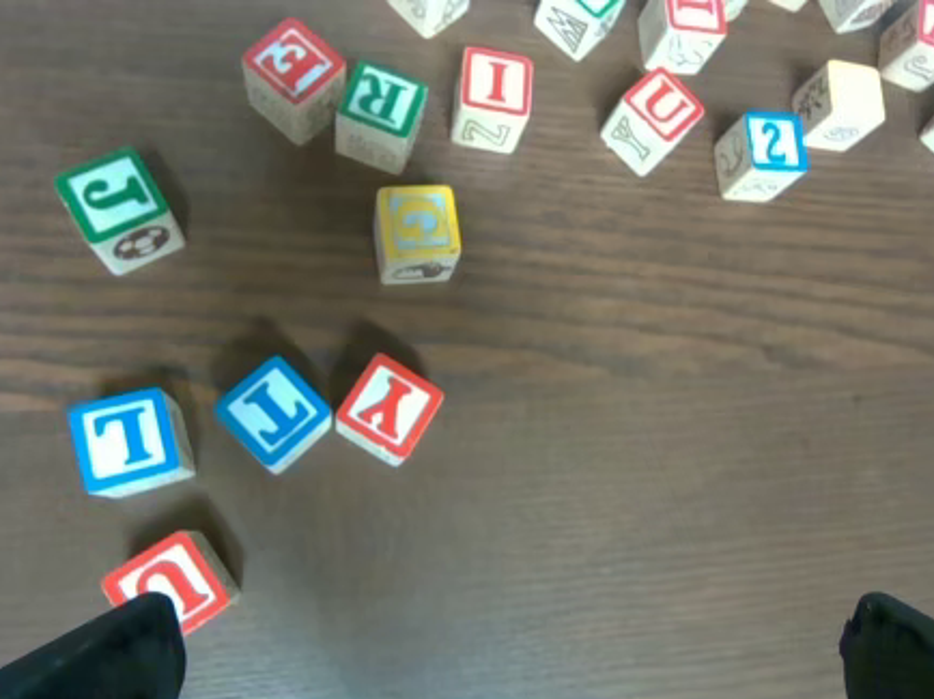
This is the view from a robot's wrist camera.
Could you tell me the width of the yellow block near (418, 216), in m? approx. 0.030 metres
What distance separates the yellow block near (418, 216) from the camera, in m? approx. 0.275 metres
